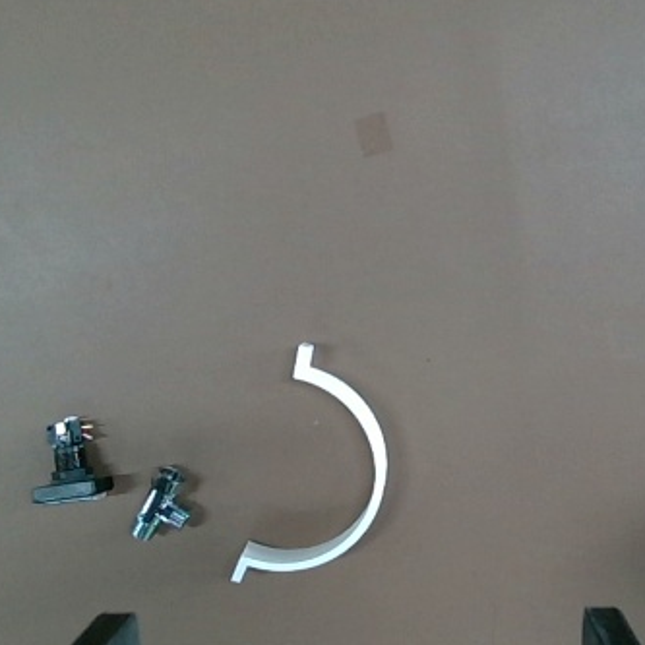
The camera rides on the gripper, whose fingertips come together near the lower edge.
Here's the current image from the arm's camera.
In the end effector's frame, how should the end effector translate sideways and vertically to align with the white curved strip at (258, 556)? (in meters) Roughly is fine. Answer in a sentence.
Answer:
The alignment correction needed for the white curved strip at (258, 556) in the gripper frame is 0.11 m left and 0.14 m down.
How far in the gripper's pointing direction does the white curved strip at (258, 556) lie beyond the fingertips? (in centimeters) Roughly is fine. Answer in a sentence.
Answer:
Measured along the approach axis, the fingertips are short of the white curved strip at (258, 556) by 41 cm.
